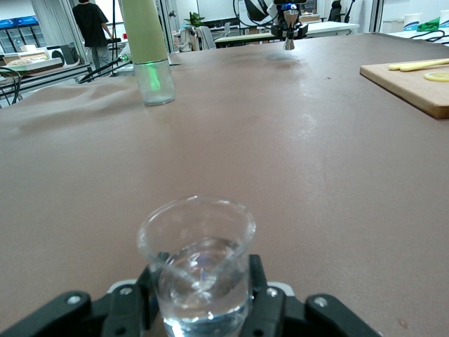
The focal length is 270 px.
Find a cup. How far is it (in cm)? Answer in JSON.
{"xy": [205, 233], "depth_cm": 18.5}
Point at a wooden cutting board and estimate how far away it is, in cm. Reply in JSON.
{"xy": [429, 95], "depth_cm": 37.9}
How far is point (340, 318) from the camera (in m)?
0.098
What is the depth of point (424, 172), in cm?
24.0
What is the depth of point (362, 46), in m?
1.007
